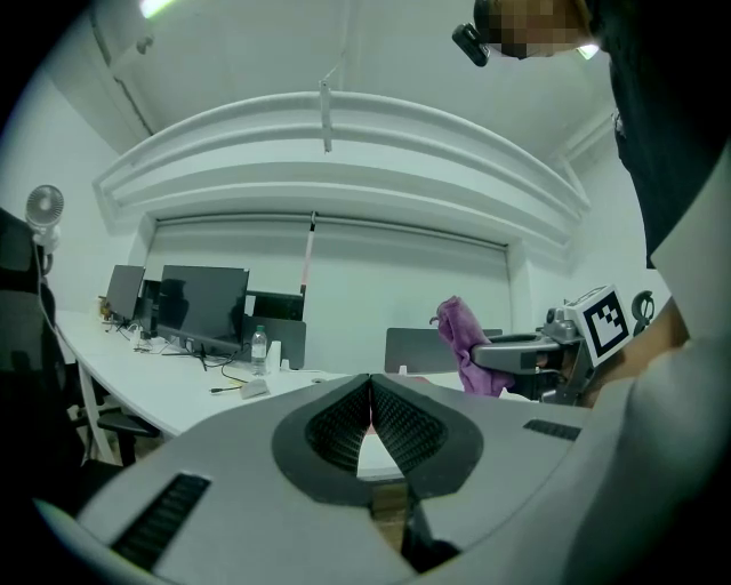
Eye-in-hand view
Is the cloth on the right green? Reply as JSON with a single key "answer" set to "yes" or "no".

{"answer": "no"}

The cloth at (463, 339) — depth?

7.3 inches

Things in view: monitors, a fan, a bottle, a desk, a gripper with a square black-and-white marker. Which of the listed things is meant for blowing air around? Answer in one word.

Fan

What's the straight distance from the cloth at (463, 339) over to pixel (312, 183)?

49.2 inches

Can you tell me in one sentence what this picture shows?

A fisheye view from a gripper in a white office-like room shows a person on the right with another gripper device holding a purple cloth, and white desks with monitors behind.

